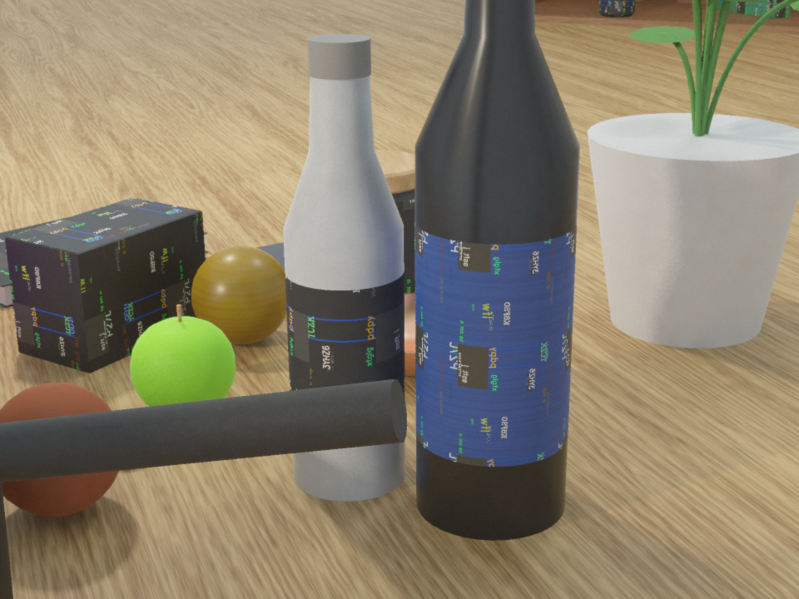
<question>Tell me the distance between the camera and the box at (102, 279). Round it.</question>
<answer>around 79 centimeters</answer>
<question>Is the ball at (240, 294) at a shallower depth than the bottle at (344, 267)? Write 1 for yes and 0 for no.</question>
<answer>0</answer>
<question>Say how much deeper the surface at (586, 165) sits than the surface at (613, 180). Round it.</question>
<answer>around 50 centimeters</answer>
